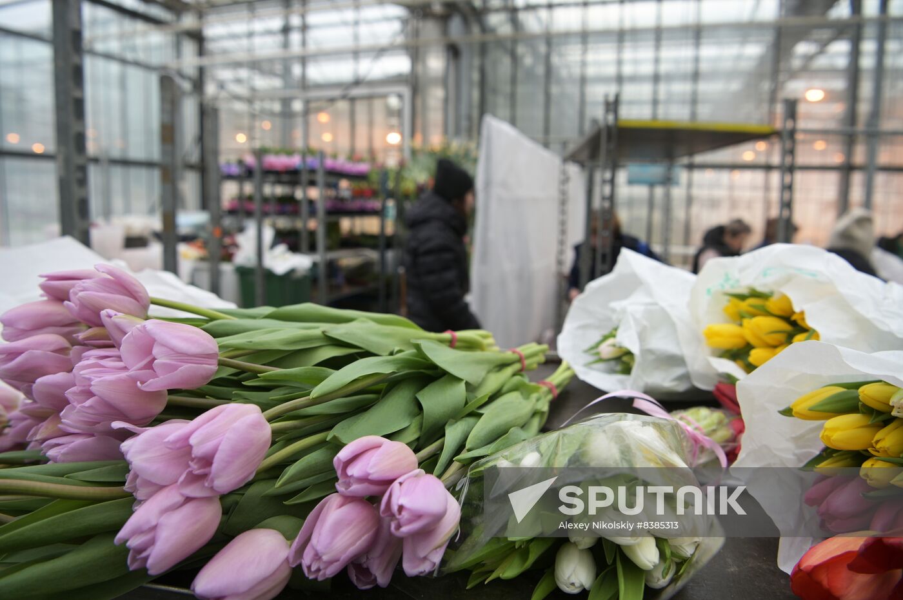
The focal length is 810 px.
The breadth of the yellow tulip bunch at (758,329) is about 13 cm.
From the lens, the yellow tulip bunch at (758,329) is about 101 cm away.
